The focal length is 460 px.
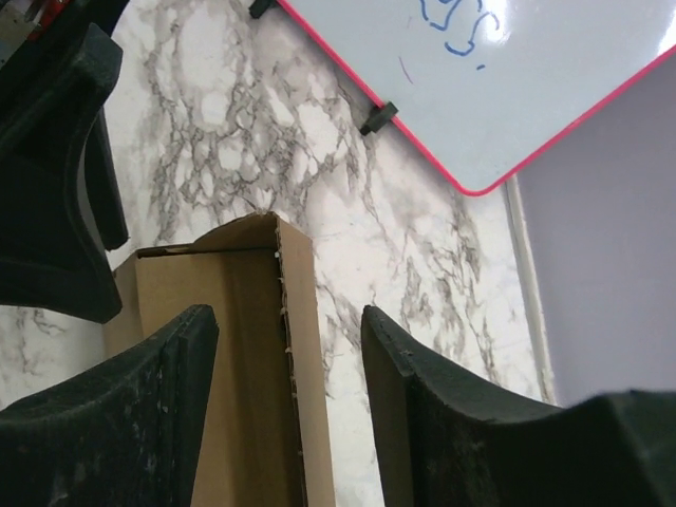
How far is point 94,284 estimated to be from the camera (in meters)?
0.17

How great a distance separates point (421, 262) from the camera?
48.9cm

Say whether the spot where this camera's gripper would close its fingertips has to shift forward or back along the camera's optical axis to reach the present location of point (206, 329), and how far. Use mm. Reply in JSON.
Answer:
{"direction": "back", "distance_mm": 22}

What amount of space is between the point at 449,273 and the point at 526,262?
0.14 metres

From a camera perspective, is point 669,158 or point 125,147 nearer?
point 125,147

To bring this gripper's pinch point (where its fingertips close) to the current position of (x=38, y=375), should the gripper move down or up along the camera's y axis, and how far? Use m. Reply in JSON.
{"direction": "down", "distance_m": 0.063}

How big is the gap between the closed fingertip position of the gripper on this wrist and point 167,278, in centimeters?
5.6

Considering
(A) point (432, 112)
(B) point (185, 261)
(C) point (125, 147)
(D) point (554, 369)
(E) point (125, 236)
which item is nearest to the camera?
(B) point (185, 261)

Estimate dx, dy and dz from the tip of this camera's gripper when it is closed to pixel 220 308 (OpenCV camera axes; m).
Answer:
(-0.031, 0.003, 0.033)

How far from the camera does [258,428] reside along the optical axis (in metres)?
0.18

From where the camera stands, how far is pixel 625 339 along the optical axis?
1.687 ft

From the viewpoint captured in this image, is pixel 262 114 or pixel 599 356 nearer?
pixel 262 114

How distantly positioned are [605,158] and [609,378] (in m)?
0.24

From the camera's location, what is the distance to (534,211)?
23.03 inches

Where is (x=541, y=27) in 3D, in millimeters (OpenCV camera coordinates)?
(178, -199, 416)

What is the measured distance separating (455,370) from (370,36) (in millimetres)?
401

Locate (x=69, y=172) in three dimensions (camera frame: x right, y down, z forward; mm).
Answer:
(-77, -23, 125)

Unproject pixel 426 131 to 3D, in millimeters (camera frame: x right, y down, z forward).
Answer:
(87, -122, 467)

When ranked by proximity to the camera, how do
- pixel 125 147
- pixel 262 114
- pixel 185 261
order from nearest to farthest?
pixel 185 261
pixel 125 147
pixel 262 114

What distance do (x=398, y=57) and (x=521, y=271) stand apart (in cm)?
29.9

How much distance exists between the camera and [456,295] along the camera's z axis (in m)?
0.51

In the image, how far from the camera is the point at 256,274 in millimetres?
186

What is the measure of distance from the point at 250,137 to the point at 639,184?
0.39 m

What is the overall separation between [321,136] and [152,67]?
16.2 centimetres

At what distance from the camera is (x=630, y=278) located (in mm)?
503

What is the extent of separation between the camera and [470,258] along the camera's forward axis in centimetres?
52.9

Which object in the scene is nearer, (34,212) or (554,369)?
(34,212)
